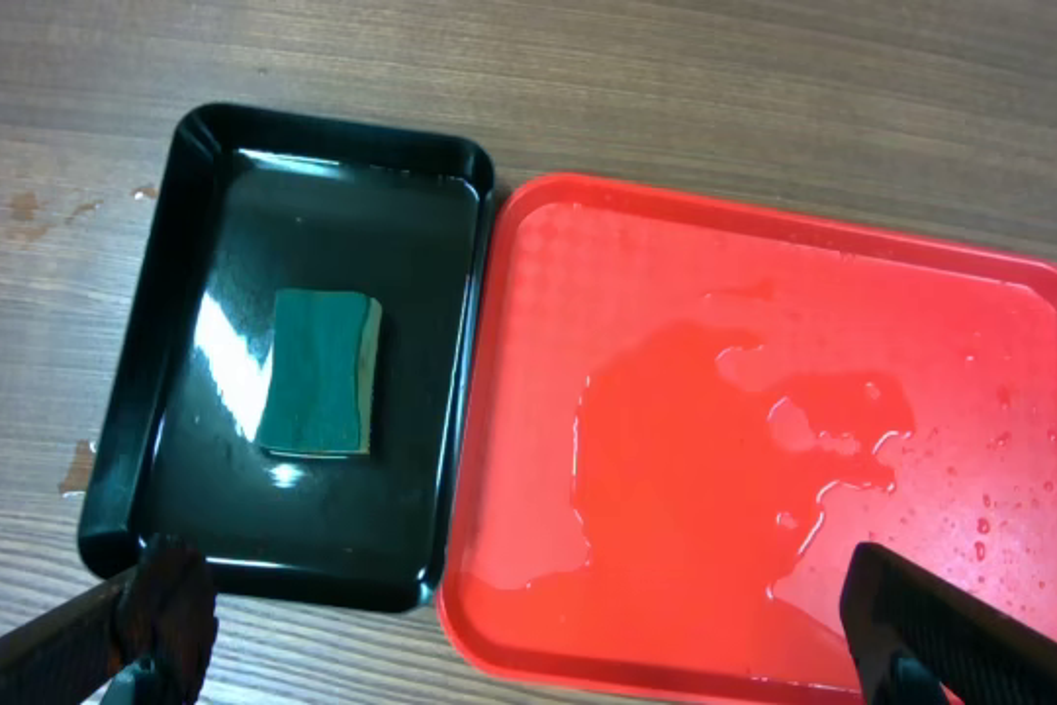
Is the breadth of the green sponge smaller than 10 centimeters? -> Yes
narrower than 30 centimeters, the black tray? -> Yes
Range to the black tray? Answer in a sentence. -> The estimated depth of the black tray from the camera is 39.8 centimeters.
Camera-to-green sponge range? Answer in a sentence. -> By my estimate, the green sponge is 34.9 centimeters from the camera.
What is the length of the green sponge at its widest or tallest, whichever is longer? Answer in a sentence. -> Judging from the image, the green sponge is about 9.2 centimeters long.
